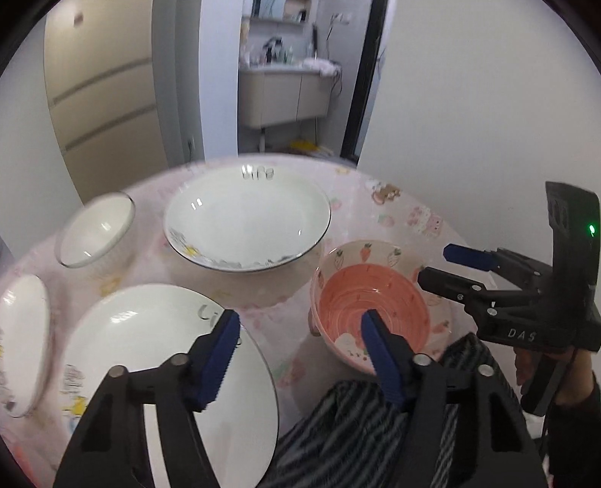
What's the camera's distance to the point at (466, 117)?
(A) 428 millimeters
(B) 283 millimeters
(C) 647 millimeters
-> (B) 283 millimeters
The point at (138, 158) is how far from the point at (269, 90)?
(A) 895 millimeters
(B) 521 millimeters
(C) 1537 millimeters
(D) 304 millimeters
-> (A) 895 millimeters
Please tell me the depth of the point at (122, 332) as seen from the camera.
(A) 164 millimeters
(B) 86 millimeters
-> (A) 164 millimeters
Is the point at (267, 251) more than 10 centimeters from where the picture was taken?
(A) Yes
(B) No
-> (A) Yes
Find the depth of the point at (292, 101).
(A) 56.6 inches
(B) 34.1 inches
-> (A) 56.6 inches
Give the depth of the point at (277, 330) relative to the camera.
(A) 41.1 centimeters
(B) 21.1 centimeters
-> (B) 21.1 centimeters
